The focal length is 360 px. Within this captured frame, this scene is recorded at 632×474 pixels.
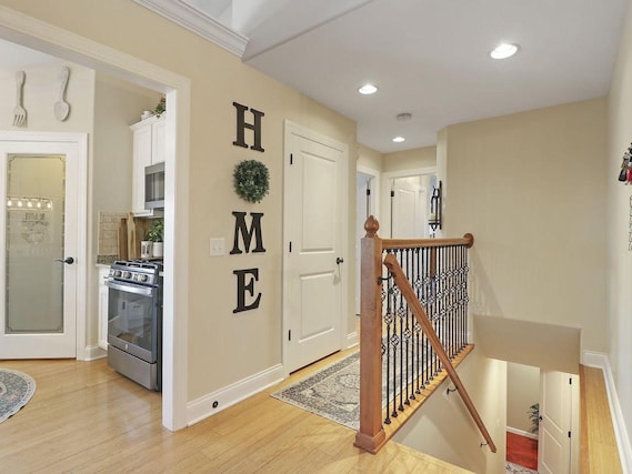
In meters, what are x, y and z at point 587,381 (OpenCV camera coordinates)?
(2.16, 1.15, 2.85)

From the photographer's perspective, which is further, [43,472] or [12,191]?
[12,191]

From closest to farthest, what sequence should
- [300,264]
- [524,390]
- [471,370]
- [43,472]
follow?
1. [43,472]
2. [300,264]
3. [471,370]
4. [524,390]

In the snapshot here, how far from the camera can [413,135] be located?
14.5 ft

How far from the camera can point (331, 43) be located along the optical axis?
2355 mm

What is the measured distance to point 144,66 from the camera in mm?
2032

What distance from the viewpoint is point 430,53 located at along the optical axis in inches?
96.1

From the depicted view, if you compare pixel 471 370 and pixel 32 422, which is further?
pixel 471 370

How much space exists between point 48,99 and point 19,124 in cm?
36

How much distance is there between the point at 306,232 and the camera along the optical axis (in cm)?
321

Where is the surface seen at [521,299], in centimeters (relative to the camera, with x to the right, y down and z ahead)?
(201, 61, 350)

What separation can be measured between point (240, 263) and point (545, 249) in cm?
284

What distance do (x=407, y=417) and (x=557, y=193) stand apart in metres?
2.50

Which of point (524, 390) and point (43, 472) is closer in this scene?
point (43, 472)

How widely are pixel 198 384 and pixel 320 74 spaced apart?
2.42m

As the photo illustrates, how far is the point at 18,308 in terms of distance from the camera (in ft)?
11.5

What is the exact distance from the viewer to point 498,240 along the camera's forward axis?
3648 mm

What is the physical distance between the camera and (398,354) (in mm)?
3576

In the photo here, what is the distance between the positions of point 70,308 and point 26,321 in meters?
0.45

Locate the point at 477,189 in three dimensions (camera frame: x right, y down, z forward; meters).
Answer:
(1.70, -0.50, 3.78)

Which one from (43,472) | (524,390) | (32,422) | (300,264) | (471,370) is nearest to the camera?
(43,472)

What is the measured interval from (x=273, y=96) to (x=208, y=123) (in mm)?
743

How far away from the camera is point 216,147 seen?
244 cm
